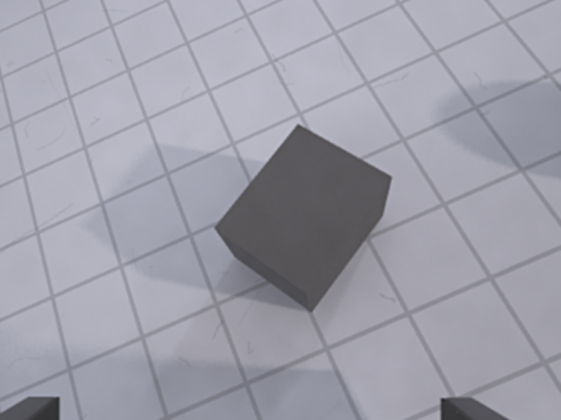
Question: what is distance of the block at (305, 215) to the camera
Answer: 5.7 in

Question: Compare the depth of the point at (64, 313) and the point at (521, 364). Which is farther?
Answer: the point at (64, 313)

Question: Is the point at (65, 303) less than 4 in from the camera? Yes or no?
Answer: no

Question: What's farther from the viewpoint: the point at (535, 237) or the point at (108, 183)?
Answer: the point at (108, 183)

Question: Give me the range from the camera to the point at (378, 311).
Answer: 6.4 in

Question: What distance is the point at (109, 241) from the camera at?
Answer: 7.3 in

